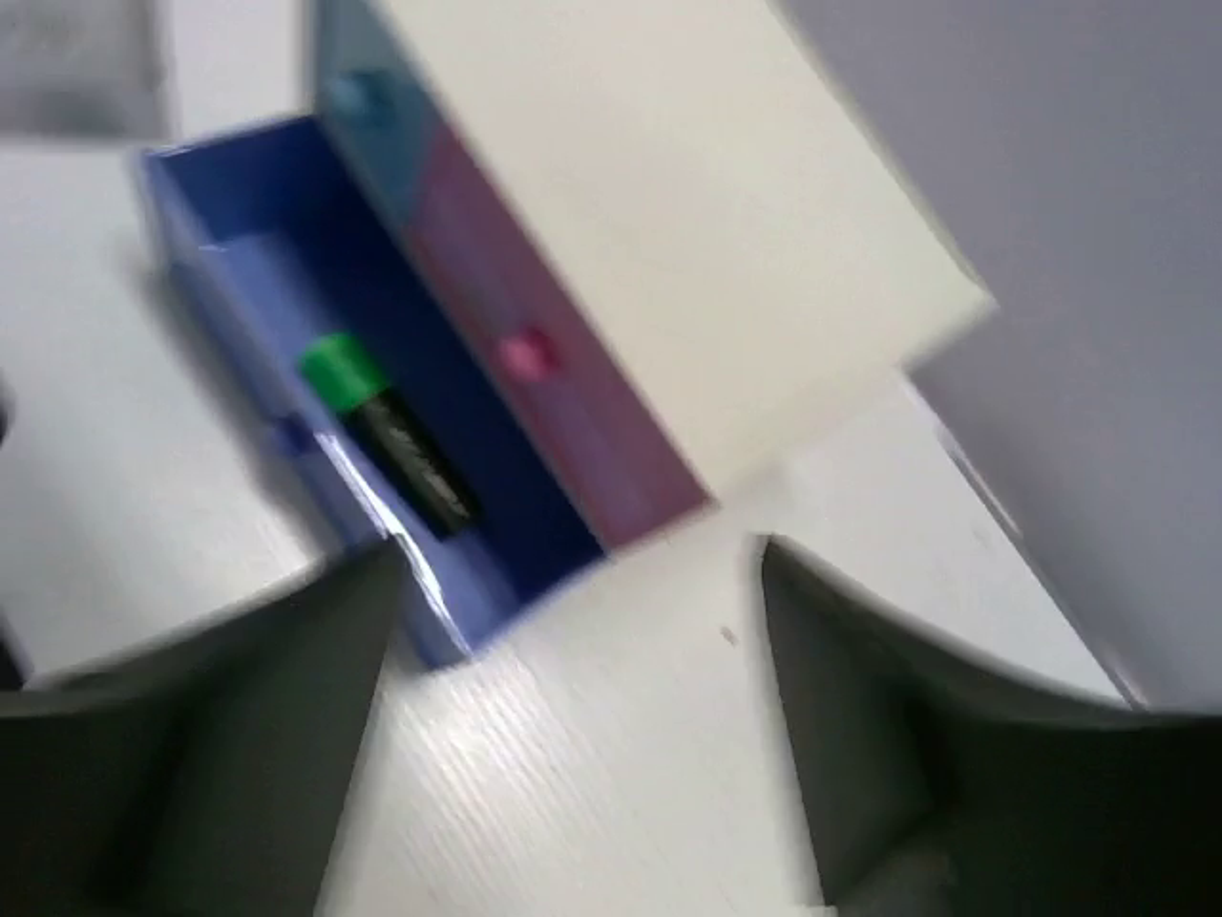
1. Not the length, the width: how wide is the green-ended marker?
2.7 centimetres
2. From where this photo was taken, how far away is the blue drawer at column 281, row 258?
It's 35.8 centimetres away.
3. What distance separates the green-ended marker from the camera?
I'd say 32.9 centimetres.
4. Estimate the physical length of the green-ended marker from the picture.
Looks like 10.5 centimetres.
